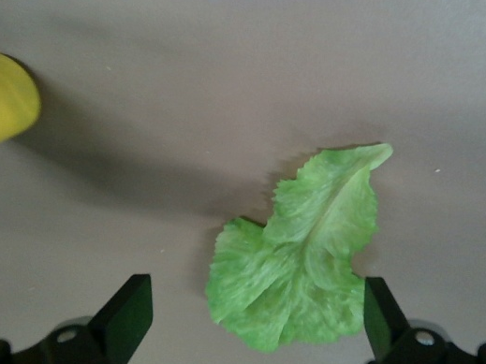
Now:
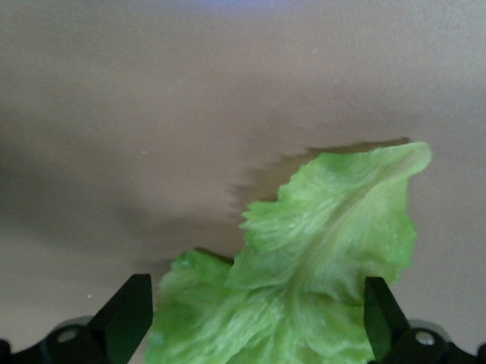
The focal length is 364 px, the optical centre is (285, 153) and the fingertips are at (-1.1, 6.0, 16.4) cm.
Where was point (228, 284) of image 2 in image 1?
[262, 239]
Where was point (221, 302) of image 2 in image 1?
[257, 252]
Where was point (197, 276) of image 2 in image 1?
[241, 234]
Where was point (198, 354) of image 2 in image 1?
[241, 285]
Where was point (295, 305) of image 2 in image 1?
[306, 258]
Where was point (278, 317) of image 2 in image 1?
[295, 266]
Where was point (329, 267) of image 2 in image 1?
[329, 228]
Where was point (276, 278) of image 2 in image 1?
[294, 237]
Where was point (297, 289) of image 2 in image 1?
[308, 247]
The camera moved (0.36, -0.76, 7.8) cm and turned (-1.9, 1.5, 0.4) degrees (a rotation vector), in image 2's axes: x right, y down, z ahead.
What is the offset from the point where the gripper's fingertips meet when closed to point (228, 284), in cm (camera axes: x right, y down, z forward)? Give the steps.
Same point in image 1: (262, 239)
Lens distortion: small
Without the rotation = (262, 239) rotated by (1.9, -1.5, -0.4) degrees = (253, 227)
Disparity in y = 227 - 284 = -57 px
Pixels from centre = 227 - 153 = 74 px
Depth = (focal length * move down - pixels from centre * move ahead) / disparity = (364 * (-0.76) - 74 * 7.8) / (-57) = (-276.64 - 577.2) / (-57) = -853.84 / (-57) = 15.0 cm
Right of the camera = (x - centre x) * depth / focal length = (228 - 285) * 15.0 / 364 = -2.3 cm
Down from the camera = (y - centre y) * depth / focal length = (284 - 153) * 15.0 / 364 = 5.4 cm
From the fingertips = (right, down, depth) - fingertips = (-2.3, 5.4, 15.0) - (-1.1, 6.0, 16.4) = (-1.2, -0.6, -1.4) cm
If I closed now, would that point be between the fingertips? yes
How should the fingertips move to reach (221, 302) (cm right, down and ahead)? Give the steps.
Same point in image 1: (257, 252)
Lens distortion: small
Without the rotation = (257, 252) rotated by (1.9, -1.5, -0.4) degrees = (248, 240)
Disparity in y = 240 - 302 = -62 px
Pixels from centre = 240 - 153 = 87 px
Depth = (focal length * move down - pixels from centre * move ahead) / disparity = (364 * (-0.76) - 87 * 7.8) / (-62) = (-276.64 - 678.6) / (-62) = -955.24 / (-62) = 15.4 cm
Right of the camera = (x - centre x) * depth / focal length = (221 - 285) * 15.4 / 364 = -2.7 cm
Down from the camera = (y - centre y) * depth / focal length = (302 - 153) * 15.4 / 364 = 6.3 cm
From the fingertips = (right, down, depth) - fingertips = (-2.7, 6.3, 15.4) - (-1.1, 6.0, 16.4) = (-1.6, 0.3, -1.0) cm
If I closed now, would that point be between the fingertips? yes
